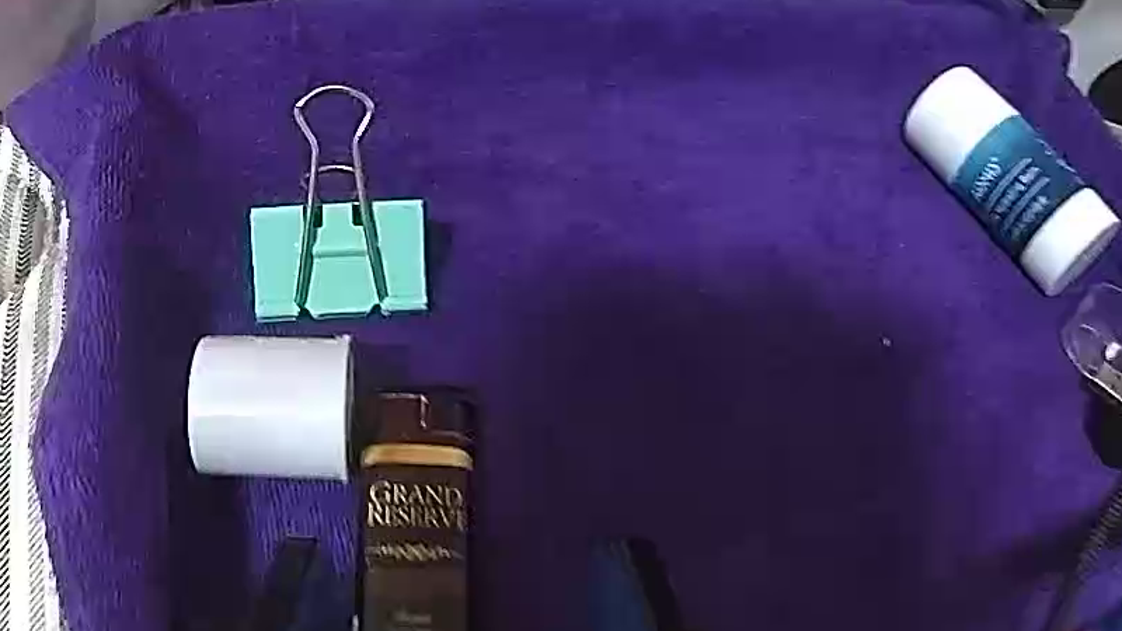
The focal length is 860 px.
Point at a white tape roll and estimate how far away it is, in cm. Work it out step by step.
Pixel: (271, 404)
Edge pixels: (187, 403), (350, 409)
Size in the image = √((350 − 187)² + (409 − 403)²) = 163 px
Physical size ≈ 3.2 cm
Distance from the camera = focal length × physical size ÷ size in the image = 860 × 3.2 ÷ 163 = 16.9 cm
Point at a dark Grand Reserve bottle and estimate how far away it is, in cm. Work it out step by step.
Pixel: (415, 577)
Edge pixels: (357, 568), (468, 568)
Size in the image = 468 − 357 = 111 px
Physical size ≈ 2.1 cm
Distance from the camera = focal length × physical size ÷ size in the image = 860 × 2.1 ÷ 111 = 16.3 cm
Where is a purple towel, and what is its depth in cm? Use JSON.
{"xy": [622, 212], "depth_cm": 23.5}
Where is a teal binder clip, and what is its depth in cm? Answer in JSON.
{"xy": [338, 254], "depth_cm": 20.0}
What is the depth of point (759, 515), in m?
0.184
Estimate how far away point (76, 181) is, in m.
0.189
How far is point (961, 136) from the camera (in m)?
0.238
